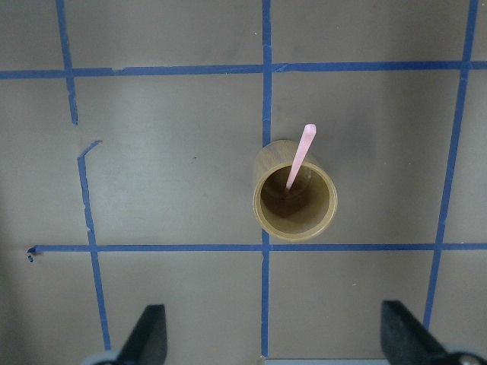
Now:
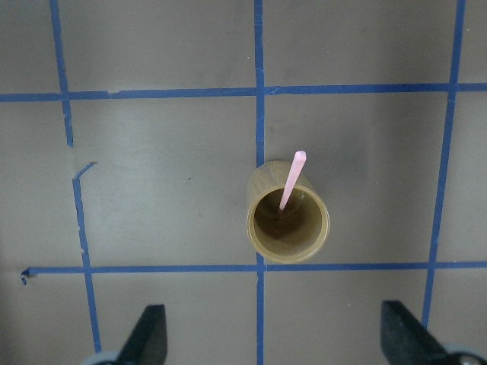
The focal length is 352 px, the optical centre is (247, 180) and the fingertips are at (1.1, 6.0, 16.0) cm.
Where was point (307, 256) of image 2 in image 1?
[313, 234]
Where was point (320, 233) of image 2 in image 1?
[327, 211]
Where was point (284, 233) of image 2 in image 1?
[291, 213]
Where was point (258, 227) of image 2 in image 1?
[264, 206]
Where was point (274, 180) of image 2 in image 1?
[281, 158]
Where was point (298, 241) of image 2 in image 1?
[305, 220]
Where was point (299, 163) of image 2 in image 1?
[308, 137]
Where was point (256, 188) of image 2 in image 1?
[262, 166]
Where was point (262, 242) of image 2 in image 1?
[269, 221]
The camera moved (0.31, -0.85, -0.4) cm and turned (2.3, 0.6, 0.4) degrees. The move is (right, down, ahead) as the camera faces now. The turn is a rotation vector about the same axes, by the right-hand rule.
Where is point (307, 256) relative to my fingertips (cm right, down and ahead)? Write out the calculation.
Match in image 1: (313, 234)
Lens distortion: small
Without the rotation = (313, 234) rotated by (-2.3, -0.6, -0.4) degrees = (310, 248)
Disparity in y = 248 − 256 = -8 px, too small to triangulate
Estimated depth ≈ 35.5 cm
Right of the camera = (x − centre x) × depth ÷ focal length = (307 − 247) × 35.5 ÷ 352 = 6.1 cm
Down from the camera = (y − centre y) × depth ÷ focal length = (256 − 180) × 35.5 ÷ 352 = 7.7 cm
From the fingertips = (right, down, depth) − fingertips = (6.1, 7.7, 35.5) − (1.1, 6.0, 16.0) = (5.0, 1.7, 19.5) cm
Would the fingertips close on that exact spot? no
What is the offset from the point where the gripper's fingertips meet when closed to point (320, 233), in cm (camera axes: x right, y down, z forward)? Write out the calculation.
Match in image 1: (327, 211)
Lens distortion: small
Without the rotation = (327, 211) rotated by (-2.3, -0.6, -0.4) degrees = (324, 225)
Disparity in y = 225 − 233 = -8 px, too small to triangulate
Estimated depth ≈ 35.5 cm
Right of the camera = (x − centre x) × depth ÷ focal length = (320 − 247) × 35.5 ÷ 352 = 7.4 cm
Down from the camera = (y − centre y) × depth ÷ focal length = (233 − 180) × 35.5 ÷ 352 = 5.3 cm
From the fingertips = (right, down, depth) − fingertips = (7.4, 5.3, 35.5) − (1.1, 6.0, 16.0) = (6.3, -0.7, 19.5) cm
Would the fingertips close on that exact spot? no
